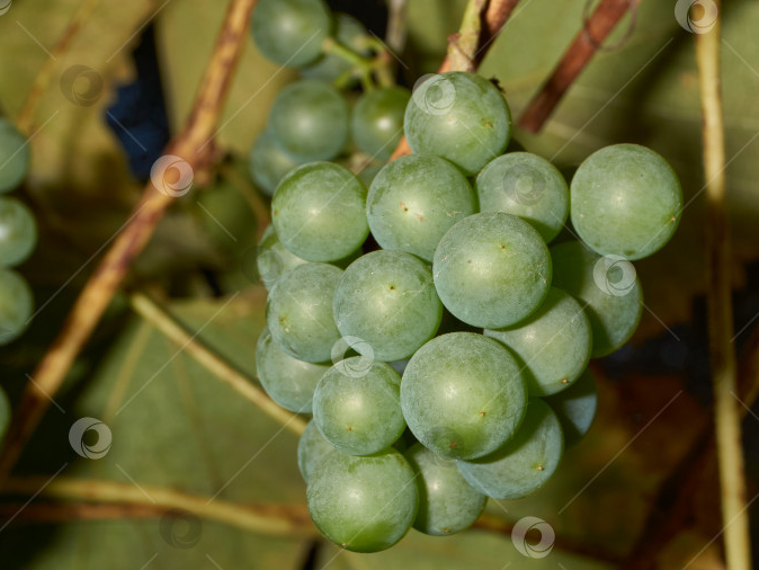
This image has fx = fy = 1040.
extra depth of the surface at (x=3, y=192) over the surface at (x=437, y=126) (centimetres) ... 6.3
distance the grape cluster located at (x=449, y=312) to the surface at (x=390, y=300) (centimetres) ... 1.3
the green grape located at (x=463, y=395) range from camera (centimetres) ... 12.1
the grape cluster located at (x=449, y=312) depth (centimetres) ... 13.6
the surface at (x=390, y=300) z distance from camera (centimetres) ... 12.6
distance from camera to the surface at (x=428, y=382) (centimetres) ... 12.3
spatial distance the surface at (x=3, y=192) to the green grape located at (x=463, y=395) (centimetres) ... 11.6
